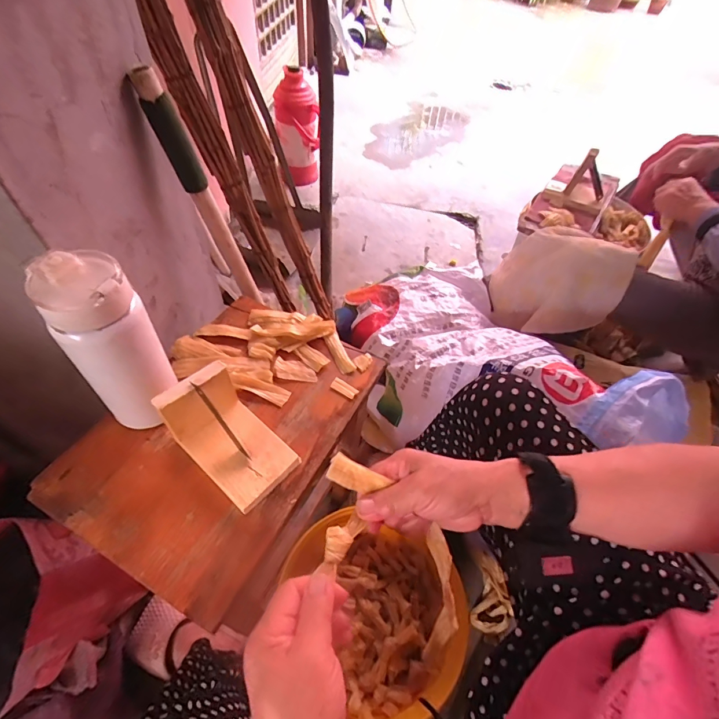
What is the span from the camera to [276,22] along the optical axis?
1.73m

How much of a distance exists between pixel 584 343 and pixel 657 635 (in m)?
0.95

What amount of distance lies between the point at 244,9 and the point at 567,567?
73.02 inches

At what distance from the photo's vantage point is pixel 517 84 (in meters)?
2.34

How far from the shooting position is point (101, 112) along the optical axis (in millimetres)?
366

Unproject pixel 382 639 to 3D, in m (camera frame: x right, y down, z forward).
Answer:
(0.031, 0.384, 0.546)

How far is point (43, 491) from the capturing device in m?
0.39

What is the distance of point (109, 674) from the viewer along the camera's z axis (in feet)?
1.83

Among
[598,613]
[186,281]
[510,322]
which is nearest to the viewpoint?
[598,613]

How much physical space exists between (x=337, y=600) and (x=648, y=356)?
1086 millimetres

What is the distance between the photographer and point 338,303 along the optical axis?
39.81 inches

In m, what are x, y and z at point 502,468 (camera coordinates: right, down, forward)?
(0.118, 0.090, 0.328)

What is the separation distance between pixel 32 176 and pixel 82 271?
0.07 meters

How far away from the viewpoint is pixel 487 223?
140.8 cm

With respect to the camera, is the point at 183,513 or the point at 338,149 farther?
the point at 338,149

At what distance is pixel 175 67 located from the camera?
1.983ft

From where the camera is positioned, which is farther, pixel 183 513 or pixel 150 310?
pixel 150 310

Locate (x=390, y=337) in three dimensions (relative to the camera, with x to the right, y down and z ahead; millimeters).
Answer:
(64, -45, 822)

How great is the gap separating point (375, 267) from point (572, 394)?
81.0cm

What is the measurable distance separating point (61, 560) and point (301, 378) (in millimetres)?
383

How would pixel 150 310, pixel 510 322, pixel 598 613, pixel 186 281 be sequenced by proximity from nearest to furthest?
pixel 598 613
pixel 150 310
pixel 186 281
pixel 510 322

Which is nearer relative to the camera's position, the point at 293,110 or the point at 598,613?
the point at 598,613

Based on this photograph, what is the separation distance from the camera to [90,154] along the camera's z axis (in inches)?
14.20
